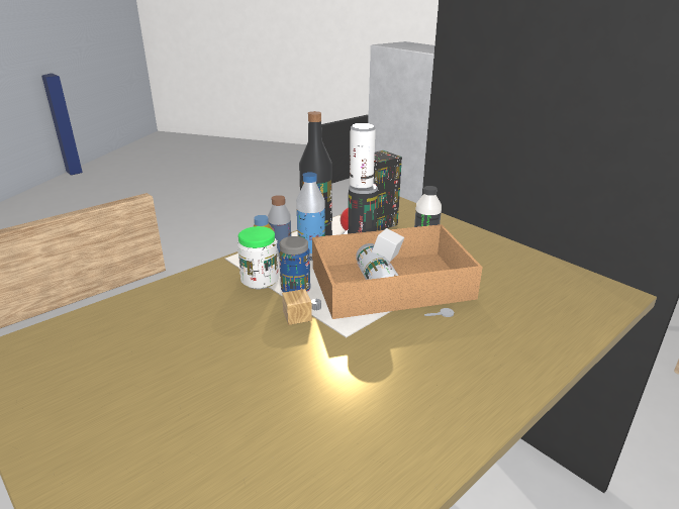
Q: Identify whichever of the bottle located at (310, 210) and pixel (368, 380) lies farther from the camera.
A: The bottle located at (310, 210).
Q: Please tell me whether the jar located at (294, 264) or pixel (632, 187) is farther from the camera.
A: Pixel (632, 187).
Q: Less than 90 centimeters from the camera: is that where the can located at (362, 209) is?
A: No.
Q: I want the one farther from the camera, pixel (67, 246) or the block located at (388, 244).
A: Pixel (67, 246).
